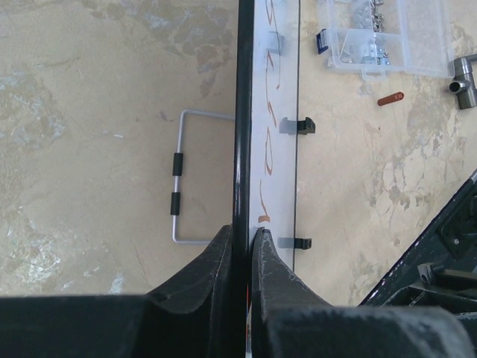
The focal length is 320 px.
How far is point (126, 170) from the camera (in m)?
0.346
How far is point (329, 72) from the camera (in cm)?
45.8
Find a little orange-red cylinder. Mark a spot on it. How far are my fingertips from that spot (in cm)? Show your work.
Where the fingertips would meet: at (244, 234), depth ≈ 14.8 cm
Little orange-red cylinder: at (390, 98), depth ≈ 47.6 cm
Ahead = object depth - fingertip depth = 47.6 - 14.8 = 32.8 cm
Right of the fingertips ≈ 20.0 cm
Down from the fingertips ≈ -14.8 cm
Straight-line distance = √(ahead² + right² + down²) = √(32.8² + 20.0² + (-14.8)²) = 41.2 cm
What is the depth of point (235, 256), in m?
0.111
